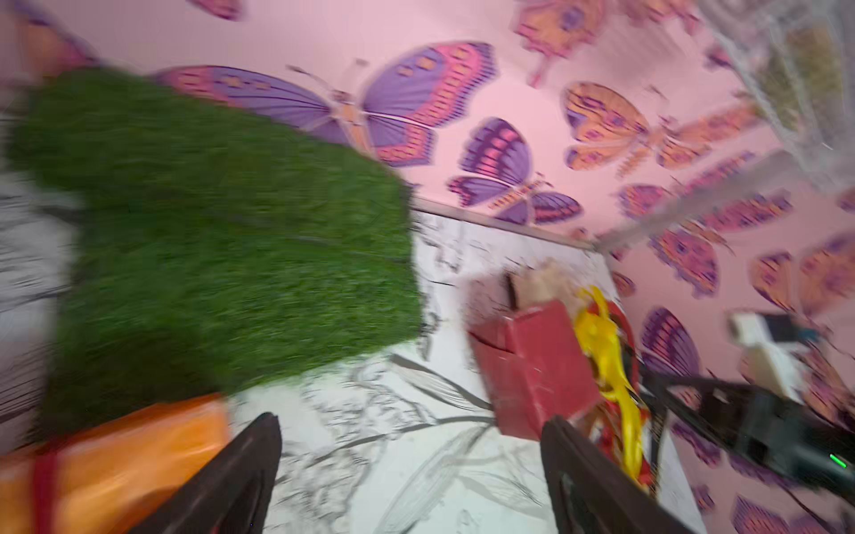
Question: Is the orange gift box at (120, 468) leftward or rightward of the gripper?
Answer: left

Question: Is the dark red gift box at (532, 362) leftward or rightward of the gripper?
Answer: right

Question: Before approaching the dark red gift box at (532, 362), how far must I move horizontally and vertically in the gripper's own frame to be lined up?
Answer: right by 14.4 cm, down by 17.5 cm

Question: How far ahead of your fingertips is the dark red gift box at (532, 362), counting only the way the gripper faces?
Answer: approximately 20.7 cm

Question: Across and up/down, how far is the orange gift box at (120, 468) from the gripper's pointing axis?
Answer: left by 15.4 cm, down by 7.4 cm

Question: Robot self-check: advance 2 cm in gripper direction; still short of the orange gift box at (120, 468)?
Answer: yes

